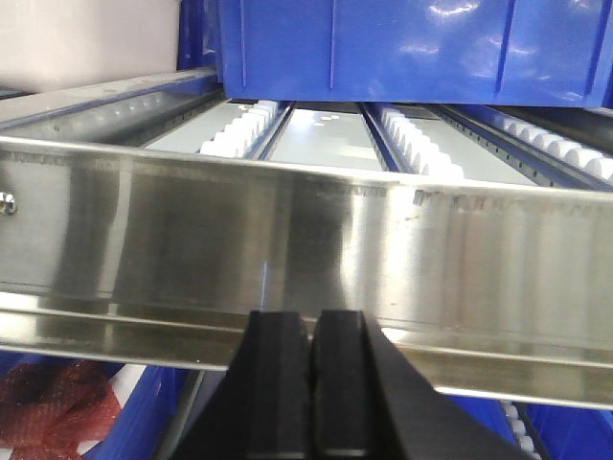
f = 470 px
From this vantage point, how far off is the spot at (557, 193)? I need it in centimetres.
Approximately 18.3 centimetres
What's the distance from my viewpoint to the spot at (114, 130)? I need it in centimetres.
Approximately 32.7 centimetres
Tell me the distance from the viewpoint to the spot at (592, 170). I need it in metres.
Approximately 0.366 metres
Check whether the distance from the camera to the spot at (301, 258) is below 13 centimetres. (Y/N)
N
